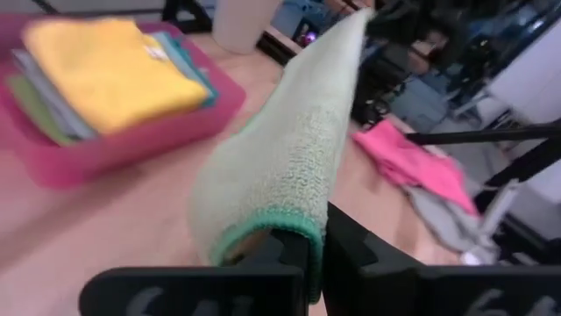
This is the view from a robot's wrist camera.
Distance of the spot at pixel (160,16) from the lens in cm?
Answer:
The depth is 59.0 centimetres.
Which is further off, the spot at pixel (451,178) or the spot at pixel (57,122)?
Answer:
The spot at pixel (451,178), by depth.
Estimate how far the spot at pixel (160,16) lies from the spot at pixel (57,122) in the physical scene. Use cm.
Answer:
About 40.0 centimetres, straight-line.
